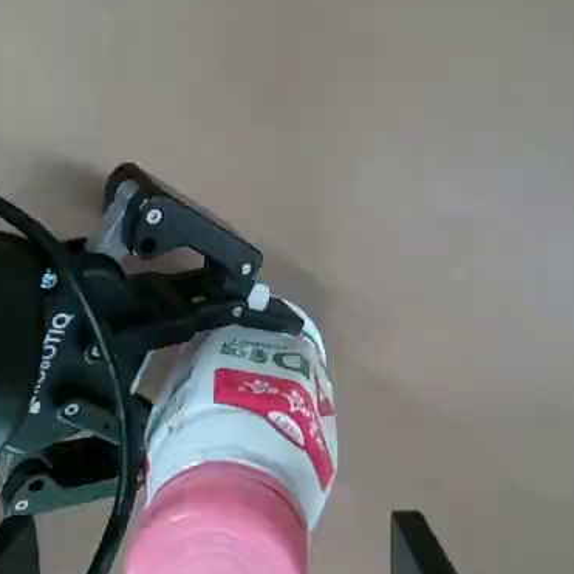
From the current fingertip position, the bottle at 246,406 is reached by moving 0 in right, 1 in up and 1 in forward.
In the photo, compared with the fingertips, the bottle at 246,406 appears higher.
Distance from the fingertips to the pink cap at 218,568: 1 in.
